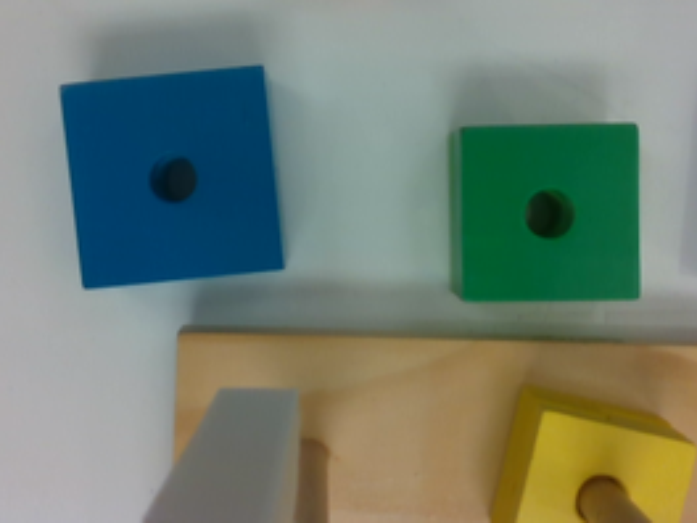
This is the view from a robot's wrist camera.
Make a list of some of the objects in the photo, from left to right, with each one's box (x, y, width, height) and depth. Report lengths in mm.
- blue square block: [61, 66, 221, 222], 297 mm
- green square block: [451, 124, 191, 177], 299 mm
- yellow block: [491, 386, 206, 137], 258 mm

